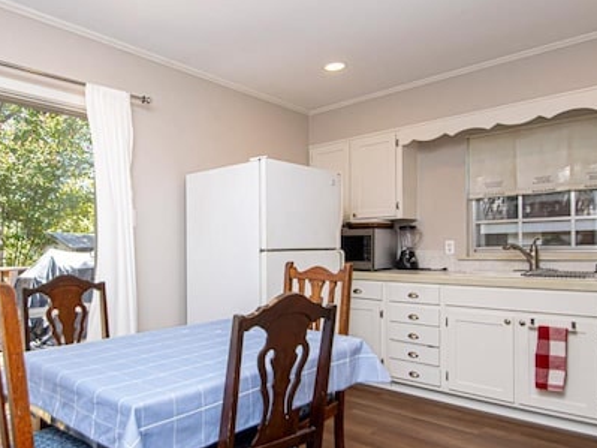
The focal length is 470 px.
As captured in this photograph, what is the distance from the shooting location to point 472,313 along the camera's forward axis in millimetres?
3351

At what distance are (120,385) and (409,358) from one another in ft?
8.98

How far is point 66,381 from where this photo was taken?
4.34ft

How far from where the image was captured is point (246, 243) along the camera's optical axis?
2.99m

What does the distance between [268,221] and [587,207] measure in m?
2.26

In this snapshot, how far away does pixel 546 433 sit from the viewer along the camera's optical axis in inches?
118

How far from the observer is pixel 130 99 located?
297 centimetres

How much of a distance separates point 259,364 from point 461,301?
2392 millimetres

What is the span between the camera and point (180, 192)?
331cm

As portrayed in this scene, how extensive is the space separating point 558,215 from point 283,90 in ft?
7.49

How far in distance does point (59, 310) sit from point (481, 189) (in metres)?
3.27

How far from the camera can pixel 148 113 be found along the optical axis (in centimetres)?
312

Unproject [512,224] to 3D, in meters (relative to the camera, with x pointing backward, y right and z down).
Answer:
(-3.90, 1.61, 0.01)

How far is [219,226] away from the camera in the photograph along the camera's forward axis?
313 cm

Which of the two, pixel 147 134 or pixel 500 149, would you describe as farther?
pixel 500 149

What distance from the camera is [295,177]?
126 inches

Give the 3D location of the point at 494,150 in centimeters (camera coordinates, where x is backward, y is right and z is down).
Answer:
(-396, 150, -56)

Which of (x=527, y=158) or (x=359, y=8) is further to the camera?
(x=527, y=158)

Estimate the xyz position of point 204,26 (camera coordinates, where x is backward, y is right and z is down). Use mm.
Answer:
(-2811, -575, -1177)

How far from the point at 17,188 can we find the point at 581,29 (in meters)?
3.52

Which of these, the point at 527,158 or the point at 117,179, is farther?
the point at 527,158
